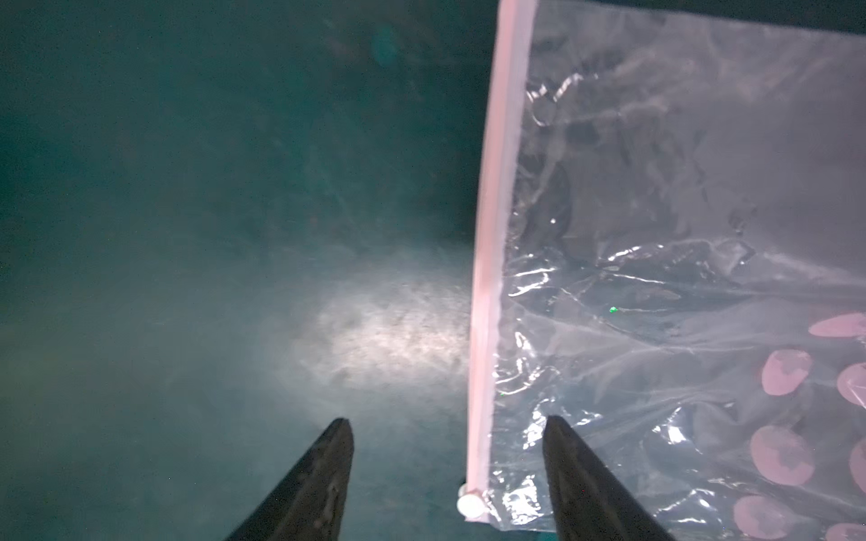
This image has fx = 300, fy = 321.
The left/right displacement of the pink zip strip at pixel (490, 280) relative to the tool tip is 2.2 cm to the right.
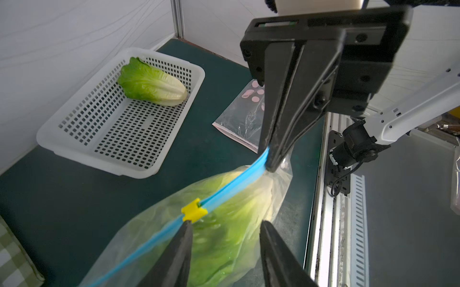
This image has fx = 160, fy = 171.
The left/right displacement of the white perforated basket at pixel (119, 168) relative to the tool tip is 21.1 cm to the left.
